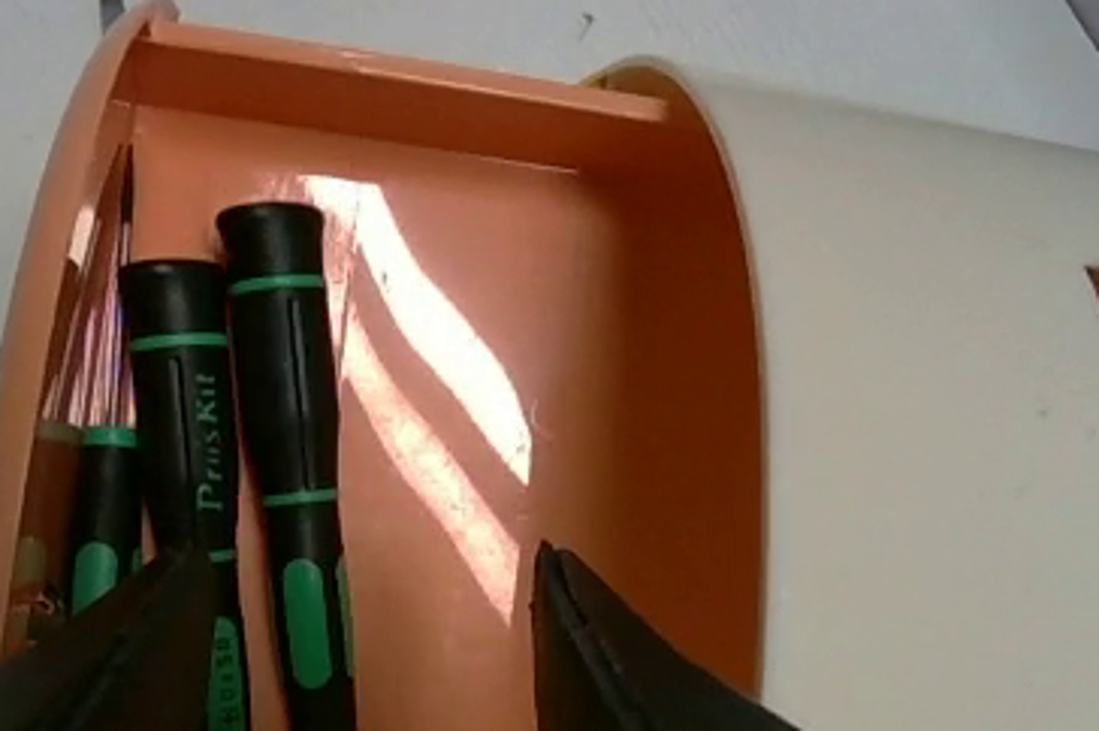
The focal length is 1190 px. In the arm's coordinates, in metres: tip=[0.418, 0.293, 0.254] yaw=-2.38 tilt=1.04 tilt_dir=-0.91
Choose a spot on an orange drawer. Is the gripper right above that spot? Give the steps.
Orange drawer: pixel (451, 107)
Spot straight below the gripper: (337, 581)
Offset right in the picture ≈ 0.017 m
Offset up in the picture ≈ 0.077 m
Picture right, in the arm's axes = (cos(yaw), sin(yaw)) = (cos(-2.38), sin(-2.38)) = (-0.724, -0.690)
Picture up, in the arm's axes = (-sin(yaw), cos(yaw)) = (0.690, -0.724)
Move = offset right × picture right + offset up × picture up = 0.017 × (-0.724, -0.690) + 0.077 × (0.690, -0.724) = (0.041, -0.067) m
New position = tip + move = (0.418, 0.293) + (0.041, -0.067) = (0.459, 0.226) m
Distance to move = √(0.041² + (-0.067)²) = 0.079 m
Lined up (within 0.02 m)? 0.079 ≥ 0.02, so no
